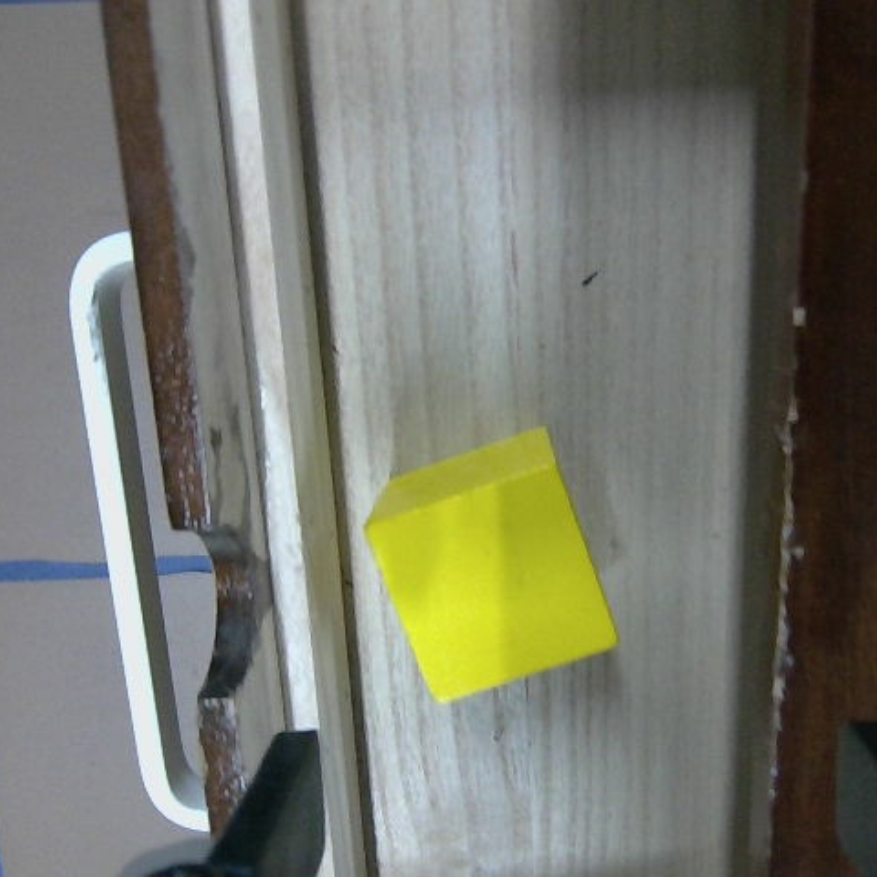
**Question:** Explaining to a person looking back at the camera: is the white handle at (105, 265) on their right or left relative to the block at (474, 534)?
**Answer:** Right

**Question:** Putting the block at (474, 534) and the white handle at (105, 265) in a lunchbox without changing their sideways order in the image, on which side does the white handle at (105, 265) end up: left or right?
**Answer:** Left

